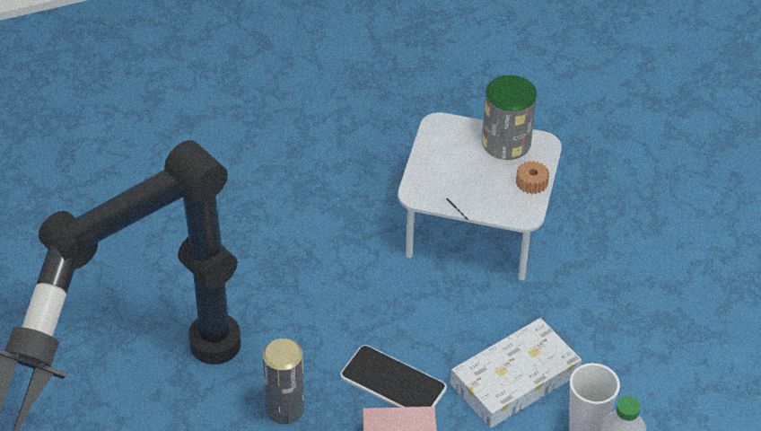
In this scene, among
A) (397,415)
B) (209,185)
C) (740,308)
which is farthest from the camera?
(740,308)

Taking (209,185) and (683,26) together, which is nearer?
(209,185)

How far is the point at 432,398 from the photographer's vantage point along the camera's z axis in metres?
2.41

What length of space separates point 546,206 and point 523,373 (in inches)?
9.92

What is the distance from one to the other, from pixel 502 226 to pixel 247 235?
406 millimetres

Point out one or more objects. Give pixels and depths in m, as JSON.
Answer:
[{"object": "can", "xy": [284, 381], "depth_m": 2.303}, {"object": "gear", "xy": [532, 177], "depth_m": 2.492}]

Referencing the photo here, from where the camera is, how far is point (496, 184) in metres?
2.51

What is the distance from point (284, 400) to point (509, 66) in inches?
31.68

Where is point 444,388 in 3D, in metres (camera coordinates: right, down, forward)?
(0.090, 0.242, 2.418)

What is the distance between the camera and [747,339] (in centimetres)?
249.3

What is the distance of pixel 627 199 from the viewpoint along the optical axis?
267.2 cm

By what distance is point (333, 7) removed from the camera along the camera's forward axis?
2.96 m

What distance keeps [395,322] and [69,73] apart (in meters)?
0.74

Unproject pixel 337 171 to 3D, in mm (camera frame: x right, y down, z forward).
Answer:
(-67, -68, 2702)

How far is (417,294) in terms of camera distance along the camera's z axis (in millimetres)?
2539

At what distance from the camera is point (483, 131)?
2539mm

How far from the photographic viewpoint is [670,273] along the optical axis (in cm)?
257.4

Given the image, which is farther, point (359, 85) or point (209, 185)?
point (359, 85)
